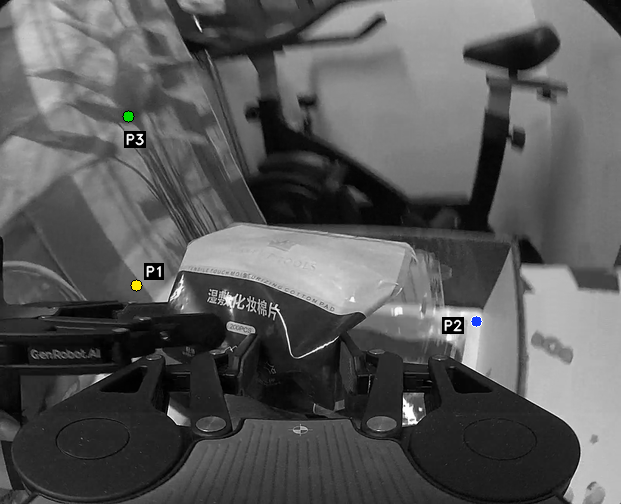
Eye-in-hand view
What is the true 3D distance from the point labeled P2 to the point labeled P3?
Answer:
66.0 cm.
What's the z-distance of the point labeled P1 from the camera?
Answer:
51.6 cm.
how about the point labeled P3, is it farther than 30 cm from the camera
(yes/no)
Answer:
Yes.
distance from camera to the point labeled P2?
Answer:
25.4 cm.
